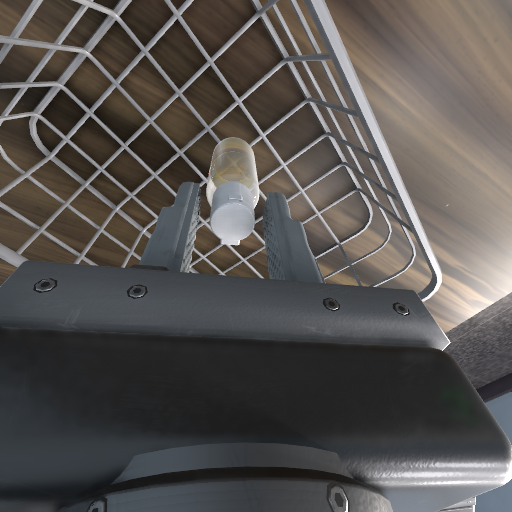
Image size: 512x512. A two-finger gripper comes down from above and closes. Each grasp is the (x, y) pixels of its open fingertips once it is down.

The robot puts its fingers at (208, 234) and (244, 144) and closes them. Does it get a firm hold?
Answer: Yes

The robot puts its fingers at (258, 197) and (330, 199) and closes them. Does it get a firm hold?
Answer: No

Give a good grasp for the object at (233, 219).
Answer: [[194, 194], [269, 196]]

